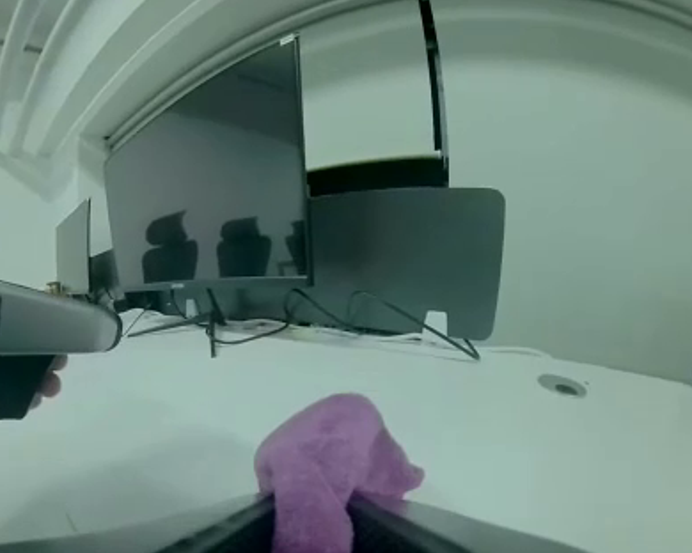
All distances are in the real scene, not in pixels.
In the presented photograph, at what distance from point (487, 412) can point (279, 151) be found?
0.398 metres

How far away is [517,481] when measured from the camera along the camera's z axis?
0.441 ft

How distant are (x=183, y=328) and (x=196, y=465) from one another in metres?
0.501

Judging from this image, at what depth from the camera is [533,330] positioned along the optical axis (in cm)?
59.8

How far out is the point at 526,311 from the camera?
0.607 m

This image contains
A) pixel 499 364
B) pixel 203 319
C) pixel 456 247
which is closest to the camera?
pixel 499 364

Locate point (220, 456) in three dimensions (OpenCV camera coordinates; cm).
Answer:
(-9.6, 13.3, 15.9)

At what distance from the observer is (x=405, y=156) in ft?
2.347

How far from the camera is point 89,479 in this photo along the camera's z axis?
4.30 inches

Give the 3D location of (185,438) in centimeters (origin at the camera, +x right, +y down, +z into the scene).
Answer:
(-13.9, 13.2, 17.6)

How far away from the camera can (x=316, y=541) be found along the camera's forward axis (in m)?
0.052

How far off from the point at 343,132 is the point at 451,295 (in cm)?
59.8

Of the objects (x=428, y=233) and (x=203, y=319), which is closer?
(x=428, y=233)

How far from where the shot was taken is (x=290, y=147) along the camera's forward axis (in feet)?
1.158

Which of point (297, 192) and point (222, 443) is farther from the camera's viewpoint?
point (297, 192)

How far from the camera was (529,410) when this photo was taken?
0.749 feet

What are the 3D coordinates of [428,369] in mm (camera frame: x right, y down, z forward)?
(112, 119, 336)

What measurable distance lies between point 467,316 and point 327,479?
0.395m

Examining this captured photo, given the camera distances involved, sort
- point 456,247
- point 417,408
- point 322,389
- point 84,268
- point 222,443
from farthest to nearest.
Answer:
point 84,268 → point 456,247 → point 322,389 → point 417,408 → point 222,443

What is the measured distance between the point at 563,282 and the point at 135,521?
827 millimetres

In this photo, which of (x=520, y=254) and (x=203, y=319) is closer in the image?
(x=203, y=319)

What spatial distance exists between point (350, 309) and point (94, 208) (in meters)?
1.694

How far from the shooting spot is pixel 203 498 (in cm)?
11.6
